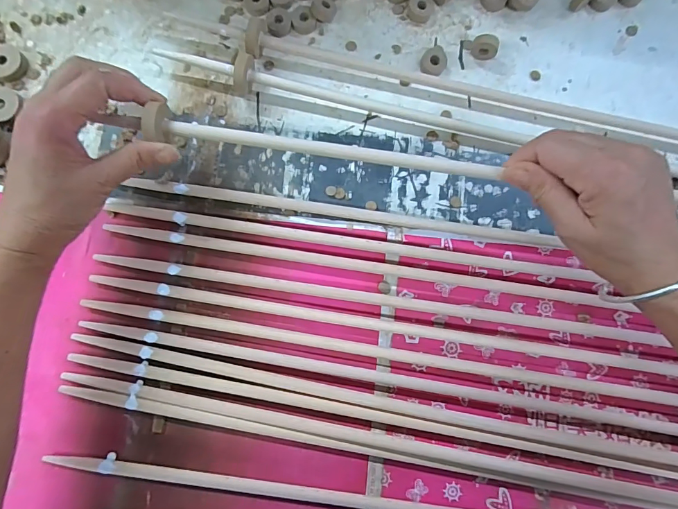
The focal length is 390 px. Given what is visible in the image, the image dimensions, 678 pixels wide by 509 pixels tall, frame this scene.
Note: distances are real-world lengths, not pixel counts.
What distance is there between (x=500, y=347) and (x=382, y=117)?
0.240 metres

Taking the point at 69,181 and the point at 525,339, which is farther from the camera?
the point at 525,339

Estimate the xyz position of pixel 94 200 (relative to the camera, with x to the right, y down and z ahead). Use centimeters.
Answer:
(-16.8, -3.7, 26.7)

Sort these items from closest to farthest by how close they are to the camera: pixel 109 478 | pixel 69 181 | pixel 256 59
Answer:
pixel 69 181, pixel 109 478, pixel 256 59

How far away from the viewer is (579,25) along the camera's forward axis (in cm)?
38.8

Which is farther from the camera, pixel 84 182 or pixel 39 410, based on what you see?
pixel 39 410

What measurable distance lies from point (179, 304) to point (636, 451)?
0.412 meters

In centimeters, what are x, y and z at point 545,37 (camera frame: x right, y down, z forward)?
(20.6, -21.6, 38.7)

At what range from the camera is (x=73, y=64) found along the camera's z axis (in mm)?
259

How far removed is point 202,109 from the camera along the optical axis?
0.371 m

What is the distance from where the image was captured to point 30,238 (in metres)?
0.246

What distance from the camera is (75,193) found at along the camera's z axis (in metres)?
0.256

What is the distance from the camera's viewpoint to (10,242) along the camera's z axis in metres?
0.244

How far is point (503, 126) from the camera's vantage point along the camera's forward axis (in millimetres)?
374

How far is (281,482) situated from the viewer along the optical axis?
32.2cm

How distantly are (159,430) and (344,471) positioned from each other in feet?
0.527

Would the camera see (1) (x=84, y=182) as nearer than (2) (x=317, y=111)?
Yes

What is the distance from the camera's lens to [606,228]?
237 millimetres

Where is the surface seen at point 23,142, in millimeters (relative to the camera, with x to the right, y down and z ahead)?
(-195, -69, 240)

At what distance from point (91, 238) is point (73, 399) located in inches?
5.47

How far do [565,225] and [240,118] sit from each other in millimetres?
291

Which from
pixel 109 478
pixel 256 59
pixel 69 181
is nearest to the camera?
pixel 69 181

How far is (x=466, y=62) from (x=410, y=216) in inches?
6.57
